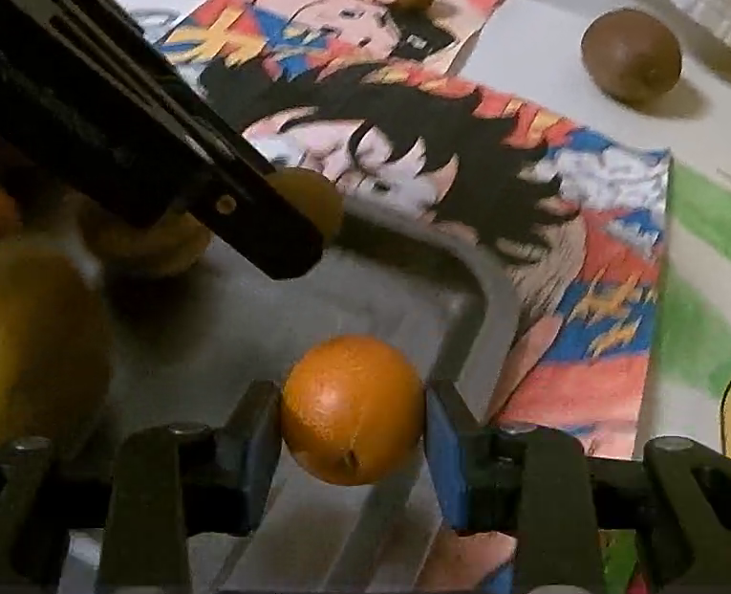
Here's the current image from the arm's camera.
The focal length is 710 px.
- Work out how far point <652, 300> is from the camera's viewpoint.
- 0.245 metres
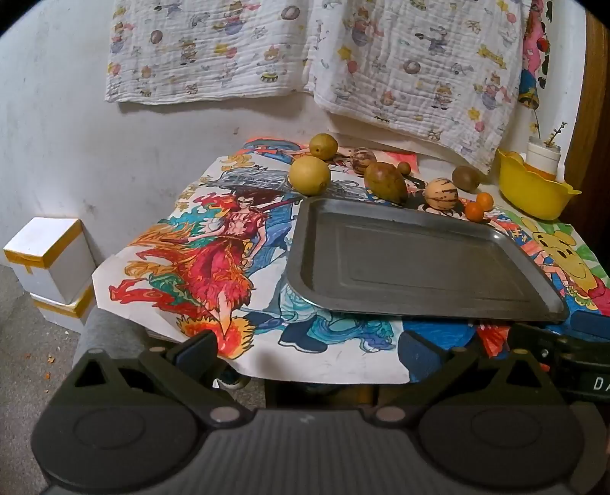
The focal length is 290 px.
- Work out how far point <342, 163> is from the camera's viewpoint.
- 0.529 metres
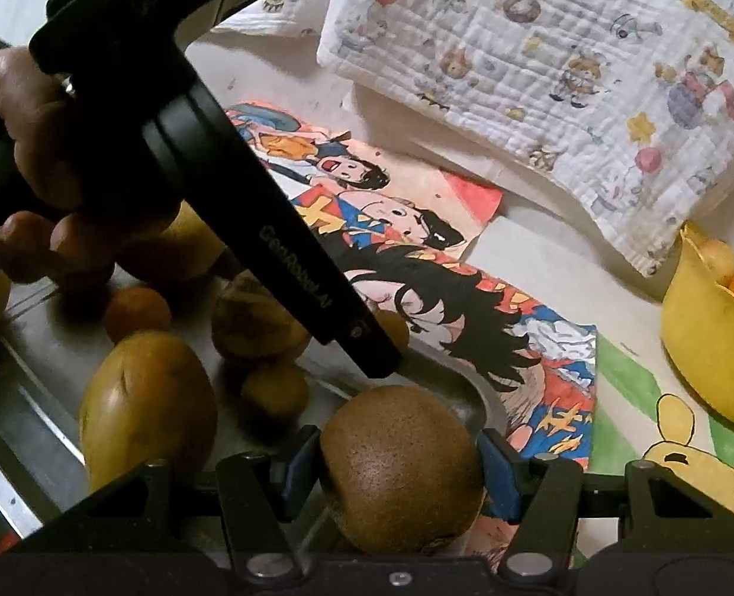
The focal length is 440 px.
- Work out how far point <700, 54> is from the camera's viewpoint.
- 0.263 metres
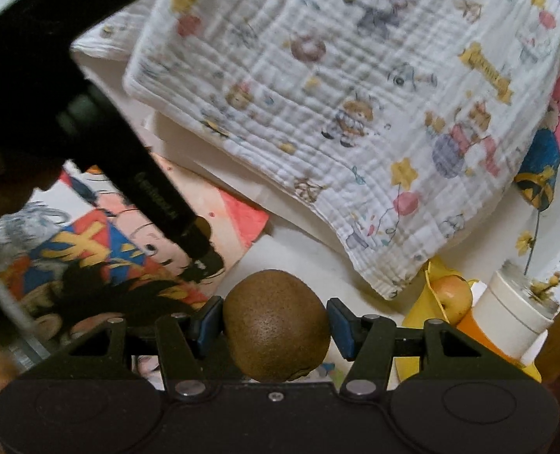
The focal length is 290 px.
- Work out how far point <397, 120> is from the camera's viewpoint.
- 0.259 metres
